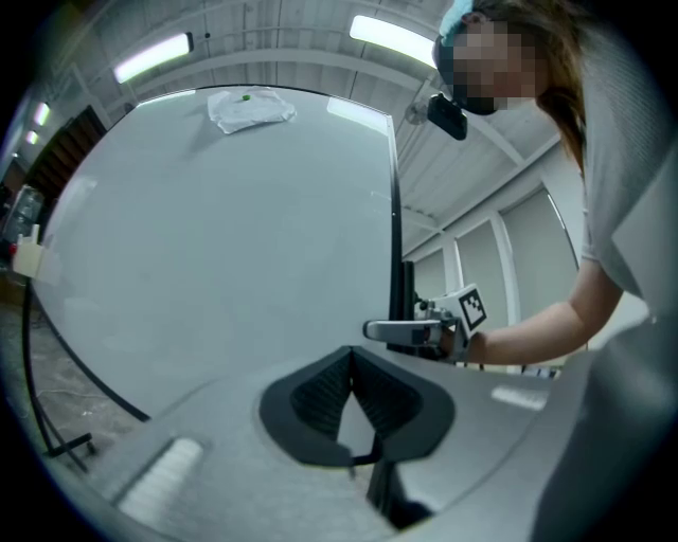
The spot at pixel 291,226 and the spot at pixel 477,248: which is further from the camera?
The spot at pixel 477,248 sits farther back.
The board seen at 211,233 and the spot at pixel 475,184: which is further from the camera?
The spot at pixel 475,184 sits farther back.
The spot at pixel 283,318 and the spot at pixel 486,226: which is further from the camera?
The spot at pixel 486,226 sits farther back.
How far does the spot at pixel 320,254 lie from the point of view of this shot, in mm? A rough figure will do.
The spot at pixel 320,254 sits about 215 mm away.
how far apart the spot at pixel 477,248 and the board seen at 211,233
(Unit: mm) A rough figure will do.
approx 2655 mm
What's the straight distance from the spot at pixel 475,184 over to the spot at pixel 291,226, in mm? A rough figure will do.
About 2501 mm, straight-line.
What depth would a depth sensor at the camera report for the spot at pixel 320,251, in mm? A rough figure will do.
That's 216 mm.
